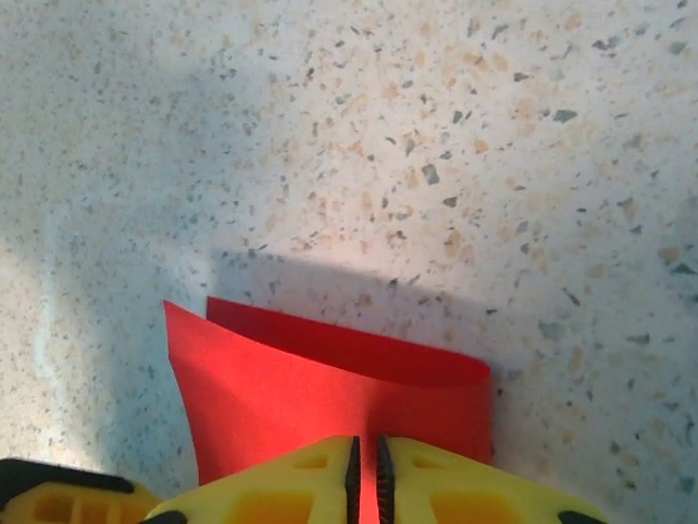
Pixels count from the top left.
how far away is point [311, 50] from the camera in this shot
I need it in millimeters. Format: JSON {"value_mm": 126}
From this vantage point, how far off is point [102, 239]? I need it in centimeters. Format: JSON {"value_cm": 19.2}
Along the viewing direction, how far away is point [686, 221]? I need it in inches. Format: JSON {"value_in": 3.0}
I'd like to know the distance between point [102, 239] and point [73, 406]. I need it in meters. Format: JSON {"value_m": 0.077}
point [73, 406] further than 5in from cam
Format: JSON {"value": true}
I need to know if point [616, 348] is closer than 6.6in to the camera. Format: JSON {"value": true}
